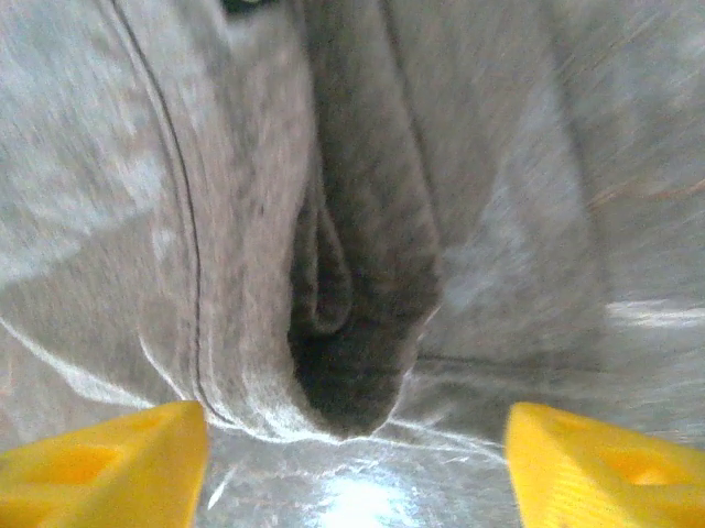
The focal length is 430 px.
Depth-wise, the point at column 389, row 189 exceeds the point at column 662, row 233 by 30 mm.
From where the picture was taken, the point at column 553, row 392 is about 148 mm away.
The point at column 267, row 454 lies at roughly 248 mm from the camera.
